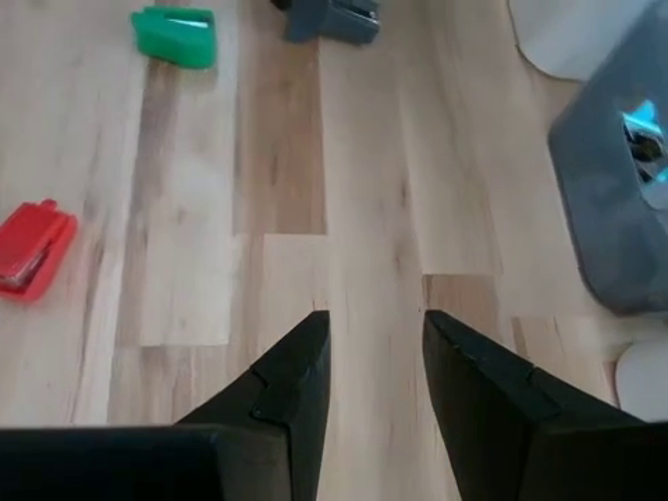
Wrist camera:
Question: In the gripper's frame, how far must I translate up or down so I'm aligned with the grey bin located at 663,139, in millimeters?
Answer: 34 mm up

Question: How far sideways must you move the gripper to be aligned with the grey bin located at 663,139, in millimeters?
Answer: 123 mm right

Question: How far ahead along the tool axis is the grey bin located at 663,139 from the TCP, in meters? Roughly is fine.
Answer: about 0.09 m

